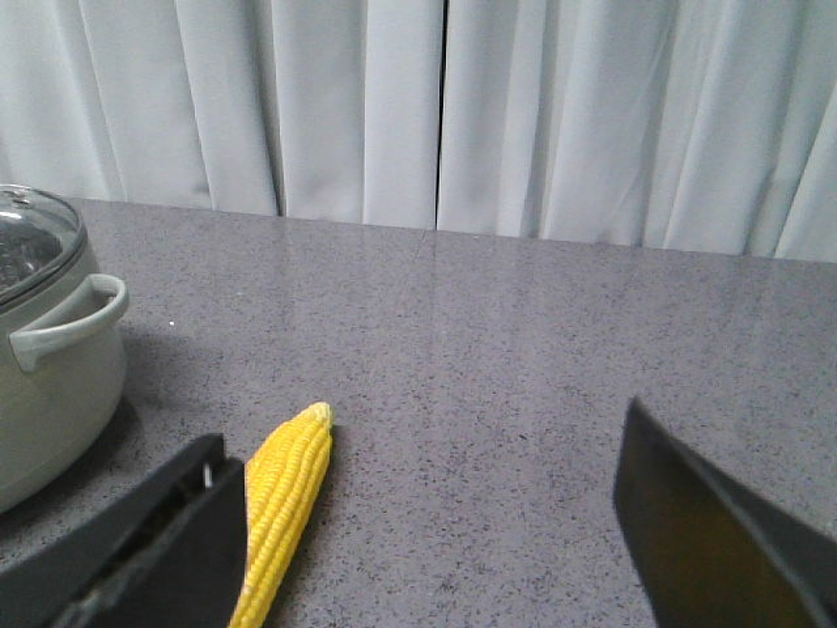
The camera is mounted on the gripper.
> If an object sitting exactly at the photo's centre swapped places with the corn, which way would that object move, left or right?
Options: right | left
left
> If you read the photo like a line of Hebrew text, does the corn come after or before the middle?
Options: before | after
after
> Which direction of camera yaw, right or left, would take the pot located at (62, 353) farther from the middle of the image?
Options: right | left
right
